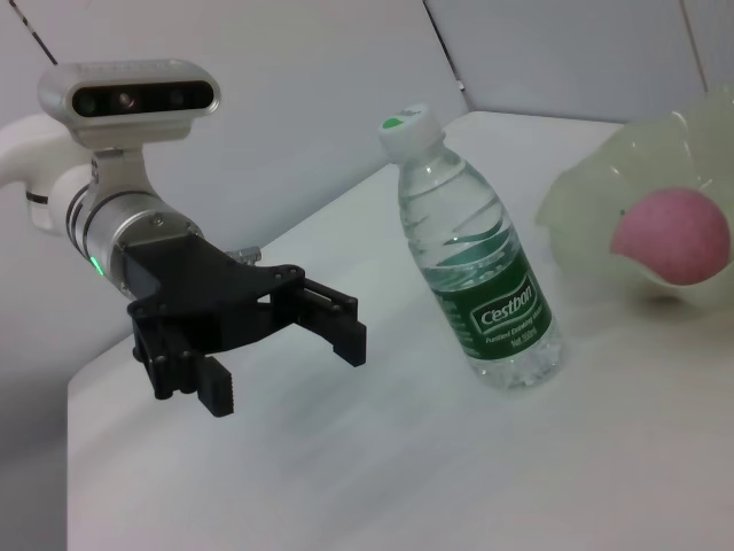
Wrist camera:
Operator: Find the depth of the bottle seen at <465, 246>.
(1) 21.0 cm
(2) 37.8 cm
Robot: (2)
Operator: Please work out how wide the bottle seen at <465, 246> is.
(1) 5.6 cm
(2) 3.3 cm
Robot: (1)
